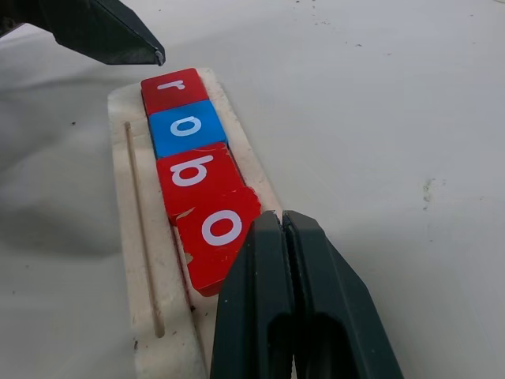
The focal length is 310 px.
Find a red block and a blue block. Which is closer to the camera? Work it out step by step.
Red block: at (177, 88), depth ≈ 16.9 cm
Blue block: at (190, 126), depth ≈ 14.7 cm
Comparison: 14.7 < 16.9
Closer to the camera: blue block
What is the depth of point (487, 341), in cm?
9.2
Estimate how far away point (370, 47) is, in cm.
19.7
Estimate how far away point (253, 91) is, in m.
0.177
